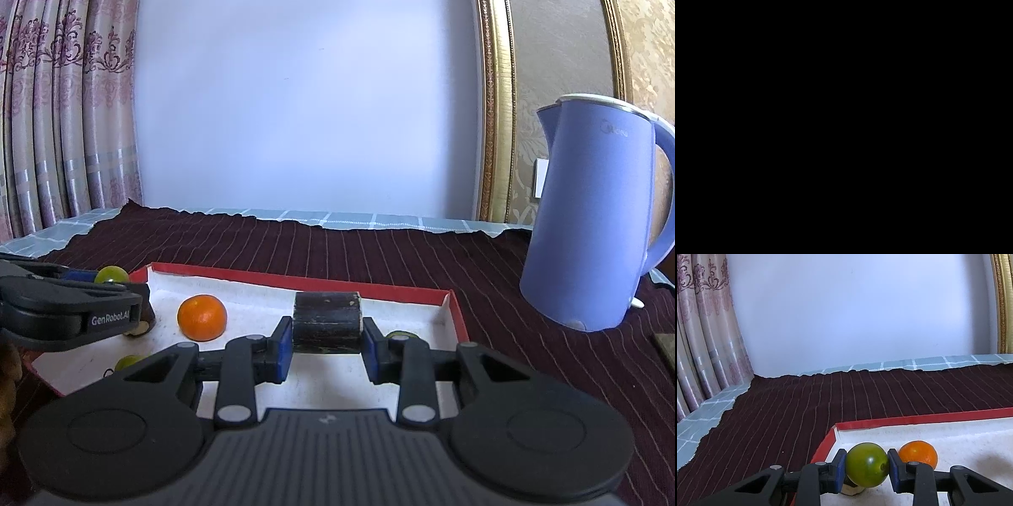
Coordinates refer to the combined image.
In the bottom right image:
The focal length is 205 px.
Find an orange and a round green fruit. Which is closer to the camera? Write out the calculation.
Orange: pixel (919, 453), depth ≈ 19.7 cm
Round green fruit: pixel (867, 464), depth ≈ 12.9 cm
Comparison: 12.9 < 19.7
Closer to the camera: round green fruit
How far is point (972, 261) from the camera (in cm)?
55.1
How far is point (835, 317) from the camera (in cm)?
80.4
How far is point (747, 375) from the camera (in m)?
1.04
